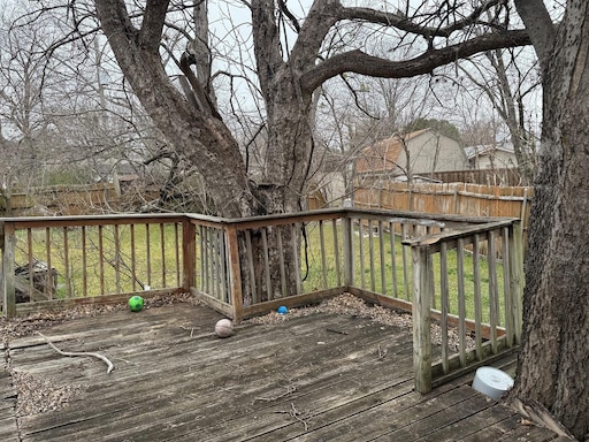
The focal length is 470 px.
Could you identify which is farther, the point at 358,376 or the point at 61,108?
the point at 61,108

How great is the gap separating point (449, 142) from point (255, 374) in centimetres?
2035

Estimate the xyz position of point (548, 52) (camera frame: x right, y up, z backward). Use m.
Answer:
(1.35, 0.90, -2.47)

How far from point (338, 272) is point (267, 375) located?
1.85 m

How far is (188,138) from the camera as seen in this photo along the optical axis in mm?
4143

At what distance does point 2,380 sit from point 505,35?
4067 mm

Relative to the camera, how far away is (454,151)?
70.7 ft

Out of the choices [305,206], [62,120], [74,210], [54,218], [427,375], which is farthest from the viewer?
[74,210]

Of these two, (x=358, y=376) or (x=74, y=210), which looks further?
(x=74, y=210)

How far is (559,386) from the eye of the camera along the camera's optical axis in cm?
237

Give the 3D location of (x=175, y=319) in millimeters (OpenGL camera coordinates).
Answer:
(-1056, -873, -4264)

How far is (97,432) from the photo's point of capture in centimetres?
250

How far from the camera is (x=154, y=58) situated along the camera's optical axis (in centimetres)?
401

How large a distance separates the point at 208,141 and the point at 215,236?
856 millimetres

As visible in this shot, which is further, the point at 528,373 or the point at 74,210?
the point at 74,210

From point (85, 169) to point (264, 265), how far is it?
16.5 ft

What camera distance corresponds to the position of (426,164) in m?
20.9

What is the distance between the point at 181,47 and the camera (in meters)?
7.36

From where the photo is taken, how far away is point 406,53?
453cm

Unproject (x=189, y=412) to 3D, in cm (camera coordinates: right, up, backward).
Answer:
(-58, -106, -266)

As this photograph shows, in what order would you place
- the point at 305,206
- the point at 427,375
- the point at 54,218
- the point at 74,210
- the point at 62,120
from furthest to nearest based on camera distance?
the point at 74,210 → the point at 62,120 → the point at 305,206 → the point at 54,218 → the point at 427,375

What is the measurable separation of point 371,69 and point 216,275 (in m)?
2.33

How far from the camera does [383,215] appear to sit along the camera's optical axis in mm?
4160
